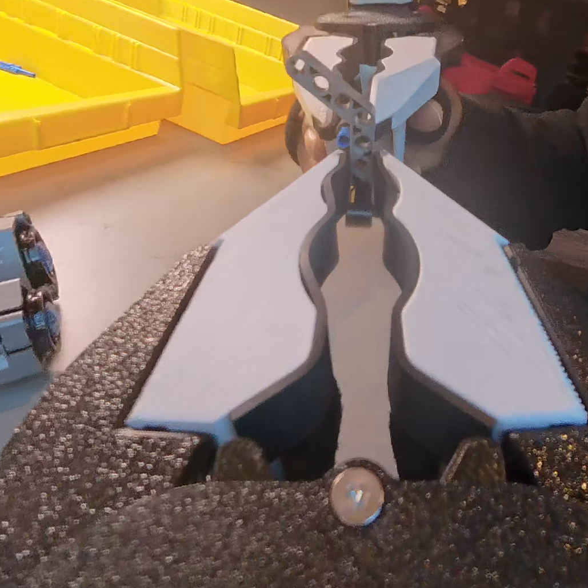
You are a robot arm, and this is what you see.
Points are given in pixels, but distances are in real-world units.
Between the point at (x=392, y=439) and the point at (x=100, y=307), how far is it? 0.171 m
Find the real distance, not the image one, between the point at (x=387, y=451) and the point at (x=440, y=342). 0.177 m
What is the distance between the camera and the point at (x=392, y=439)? 0.241 m
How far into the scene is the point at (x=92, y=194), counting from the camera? 0.360 m
